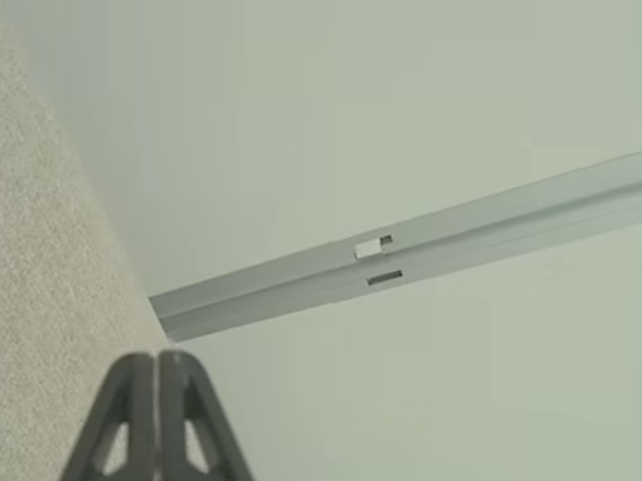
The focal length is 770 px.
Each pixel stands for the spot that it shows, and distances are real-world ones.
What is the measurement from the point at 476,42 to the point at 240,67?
0.595 feet

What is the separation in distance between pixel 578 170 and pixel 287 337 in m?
0.292

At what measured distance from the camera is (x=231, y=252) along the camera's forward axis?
2.489ft

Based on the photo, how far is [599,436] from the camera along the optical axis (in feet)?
2.658

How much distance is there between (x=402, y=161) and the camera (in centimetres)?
69.8

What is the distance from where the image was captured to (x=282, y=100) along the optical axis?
67.5 centimetres

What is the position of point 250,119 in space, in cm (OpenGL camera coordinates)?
(-6.2, 10.5, -68.6)

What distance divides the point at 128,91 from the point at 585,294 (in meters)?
0.441

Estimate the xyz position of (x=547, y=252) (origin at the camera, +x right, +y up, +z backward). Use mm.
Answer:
(191, -14, -731)

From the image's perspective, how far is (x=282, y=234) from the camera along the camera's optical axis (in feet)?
2.453

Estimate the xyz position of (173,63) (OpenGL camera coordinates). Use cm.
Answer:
(-12.4, 15.1, -65.9)

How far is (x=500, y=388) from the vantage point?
79.0cm

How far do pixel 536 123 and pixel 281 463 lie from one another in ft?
1.392

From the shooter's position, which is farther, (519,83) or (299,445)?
(299,445)

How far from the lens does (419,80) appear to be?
0.662 meters

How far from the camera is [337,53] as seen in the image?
654mm

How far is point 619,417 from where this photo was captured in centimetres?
80.1

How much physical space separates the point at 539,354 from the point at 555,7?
31.2cm
